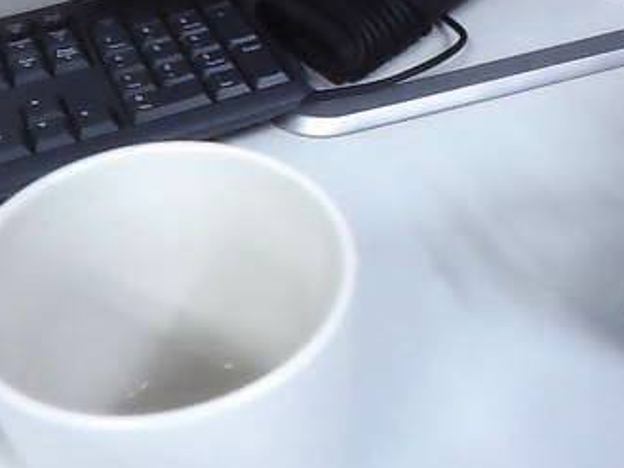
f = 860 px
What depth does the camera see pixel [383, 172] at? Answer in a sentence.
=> The camera sees pixel [383, 172] at a depth of 15 inches.
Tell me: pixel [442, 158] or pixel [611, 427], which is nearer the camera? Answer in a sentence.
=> The nearer to the camera, of pixel [442, 158] and pixel [611, 427], is pixel [611, 427].
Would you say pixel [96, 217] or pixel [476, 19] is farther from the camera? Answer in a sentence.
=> Out of pixel [96, 217] and pixel [476, 19], the one further from the camera is pixel [476, 19].
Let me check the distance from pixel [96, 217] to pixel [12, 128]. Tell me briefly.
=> Straight-line distance, pixel [96, 217] to pixel [12, 128]: 8 inches.
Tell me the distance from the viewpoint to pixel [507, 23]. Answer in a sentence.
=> The estimated depth of pixel [507, 23] from the camera is 19 inches.
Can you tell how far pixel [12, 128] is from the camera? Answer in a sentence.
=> Measured from the camera, pixel [12, 128] is 15 inches away.
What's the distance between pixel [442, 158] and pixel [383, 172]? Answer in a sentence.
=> A string stretched from pixel [442, 158] to pixel [383, 172] would measure 1 inch.
